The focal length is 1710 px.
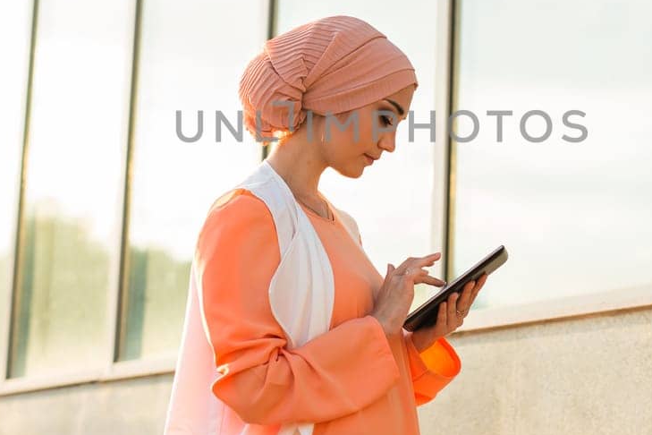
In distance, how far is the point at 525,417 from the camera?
5.31 metres

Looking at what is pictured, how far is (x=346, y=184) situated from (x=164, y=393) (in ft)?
4.45

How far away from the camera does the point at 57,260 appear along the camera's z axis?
8972mm

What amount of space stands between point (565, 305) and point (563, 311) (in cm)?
6

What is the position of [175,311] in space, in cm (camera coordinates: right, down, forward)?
(-67, 42, 770)

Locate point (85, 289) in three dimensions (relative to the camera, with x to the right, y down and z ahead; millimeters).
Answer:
(-1202, 358, 8629)

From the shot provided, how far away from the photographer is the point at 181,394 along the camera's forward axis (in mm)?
3217

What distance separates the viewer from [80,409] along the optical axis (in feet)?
26.9

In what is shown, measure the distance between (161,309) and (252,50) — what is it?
49.4 inches

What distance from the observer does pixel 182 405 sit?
10.5ft

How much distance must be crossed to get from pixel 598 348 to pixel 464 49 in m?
1.47

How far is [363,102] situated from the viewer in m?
3.32

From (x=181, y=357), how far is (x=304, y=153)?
0.48 meters

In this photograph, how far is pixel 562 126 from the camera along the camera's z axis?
18.3 feet

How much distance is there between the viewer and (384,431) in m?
3.23

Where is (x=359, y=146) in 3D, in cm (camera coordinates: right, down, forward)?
(6, -14, 334)

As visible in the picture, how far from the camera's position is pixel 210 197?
7.72 m

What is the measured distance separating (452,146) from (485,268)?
9.29ft
